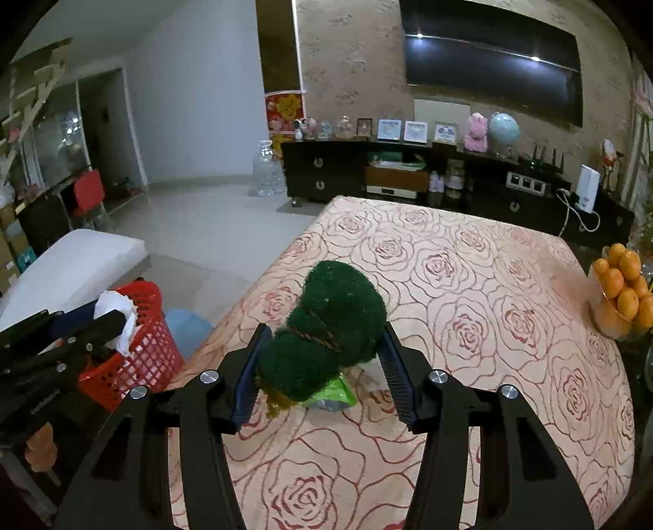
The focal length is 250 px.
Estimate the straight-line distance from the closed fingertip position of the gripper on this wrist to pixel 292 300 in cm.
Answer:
22.8

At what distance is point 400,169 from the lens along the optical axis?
1.263 meters

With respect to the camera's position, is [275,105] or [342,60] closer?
[342,60]

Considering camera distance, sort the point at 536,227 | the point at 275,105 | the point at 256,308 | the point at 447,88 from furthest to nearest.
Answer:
the point at 275,105 > the point at 447,88 > the point at 536,227 > the point at 256,308

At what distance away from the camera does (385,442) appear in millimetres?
187

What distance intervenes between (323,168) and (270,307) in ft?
4.013

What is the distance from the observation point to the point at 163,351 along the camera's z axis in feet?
0.849

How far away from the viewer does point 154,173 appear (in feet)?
8.934

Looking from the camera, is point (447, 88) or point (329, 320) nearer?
point (329, 320)

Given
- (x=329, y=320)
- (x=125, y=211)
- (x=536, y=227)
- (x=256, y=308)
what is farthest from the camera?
(x=125, y=211)

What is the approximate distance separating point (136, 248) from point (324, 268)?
25.64 inches

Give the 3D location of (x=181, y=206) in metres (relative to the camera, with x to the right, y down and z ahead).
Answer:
(-1.312, -0.568, 1.995)

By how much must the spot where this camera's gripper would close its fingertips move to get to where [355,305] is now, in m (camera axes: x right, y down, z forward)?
(0.011, -0.022, -0.032)

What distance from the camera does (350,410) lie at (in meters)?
0.219

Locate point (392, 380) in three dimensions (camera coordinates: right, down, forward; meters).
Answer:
(0.026, 0.042, 0.086)

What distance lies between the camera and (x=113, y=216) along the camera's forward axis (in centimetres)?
232.3

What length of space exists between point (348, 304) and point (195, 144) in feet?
9.319

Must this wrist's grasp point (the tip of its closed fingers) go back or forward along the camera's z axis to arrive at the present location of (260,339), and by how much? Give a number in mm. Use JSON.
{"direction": "back", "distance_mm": 25}

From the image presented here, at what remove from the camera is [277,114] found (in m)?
1.685

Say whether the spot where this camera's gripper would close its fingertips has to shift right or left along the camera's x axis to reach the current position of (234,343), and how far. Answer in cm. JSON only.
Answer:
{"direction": "left", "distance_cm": 11.5}

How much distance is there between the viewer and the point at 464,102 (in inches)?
45.19

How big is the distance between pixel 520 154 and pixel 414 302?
1.490 m

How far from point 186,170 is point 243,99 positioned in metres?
1.218

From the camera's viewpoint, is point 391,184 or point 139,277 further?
point 391,184

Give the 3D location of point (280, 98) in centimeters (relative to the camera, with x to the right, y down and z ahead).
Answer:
(-33.4, -130.6, 159.0)

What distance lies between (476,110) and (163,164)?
11.035 ft

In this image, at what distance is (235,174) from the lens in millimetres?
2242
